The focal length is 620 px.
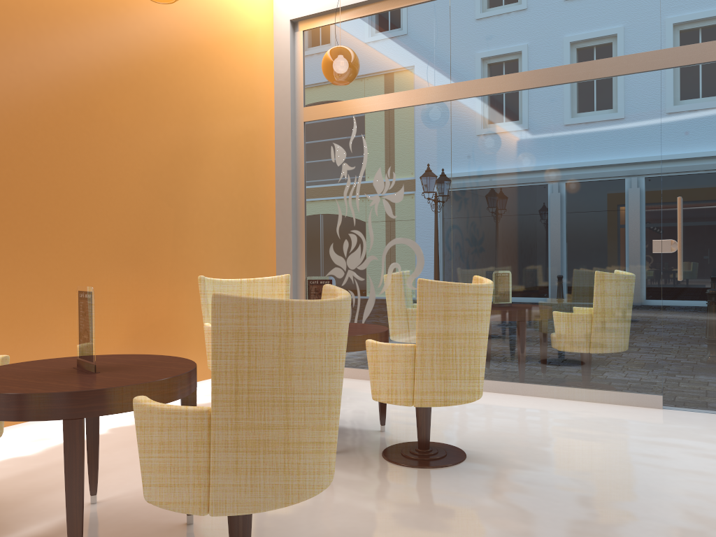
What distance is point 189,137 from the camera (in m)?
5.21

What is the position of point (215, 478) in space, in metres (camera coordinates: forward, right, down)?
(1.82, -0.42, 0.62)

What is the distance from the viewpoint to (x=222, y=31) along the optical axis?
5.56 metres

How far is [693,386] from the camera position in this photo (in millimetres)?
4468

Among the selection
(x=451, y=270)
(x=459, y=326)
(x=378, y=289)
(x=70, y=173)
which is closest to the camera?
(x=459, y=326)

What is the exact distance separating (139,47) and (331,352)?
3.75 metres

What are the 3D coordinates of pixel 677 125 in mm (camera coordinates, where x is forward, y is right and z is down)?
(4503, 2323, -1038)

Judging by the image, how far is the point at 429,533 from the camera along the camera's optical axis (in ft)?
8.22

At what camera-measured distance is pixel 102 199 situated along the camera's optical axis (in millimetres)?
4462

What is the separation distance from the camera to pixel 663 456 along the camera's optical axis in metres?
3.47

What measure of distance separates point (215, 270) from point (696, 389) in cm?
392

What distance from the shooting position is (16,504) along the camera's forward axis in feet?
9.37

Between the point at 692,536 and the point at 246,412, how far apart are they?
1.89m

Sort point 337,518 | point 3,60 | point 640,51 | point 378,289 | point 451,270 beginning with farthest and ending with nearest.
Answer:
point 378,289 > point 451,270 > point 640,51 > point 3,60 > point 337,518

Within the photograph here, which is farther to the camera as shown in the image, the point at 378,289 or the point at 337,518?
the point at 378,289

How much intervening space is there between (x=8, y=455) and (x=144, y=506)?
1.32 metres

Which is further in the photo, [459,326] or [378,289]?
[378,289]

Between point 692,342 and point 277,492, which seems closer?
point 277,492

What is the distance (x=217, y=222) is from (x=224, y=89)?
1197mm

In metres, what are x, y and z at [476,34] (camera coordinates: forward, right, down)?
(5.25, 1.00, -1.98)

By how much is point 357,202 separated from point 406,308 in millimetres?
1108

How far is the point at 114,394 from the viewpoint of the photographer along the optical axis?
2.13m

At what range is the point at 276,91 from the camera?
6.20 meters
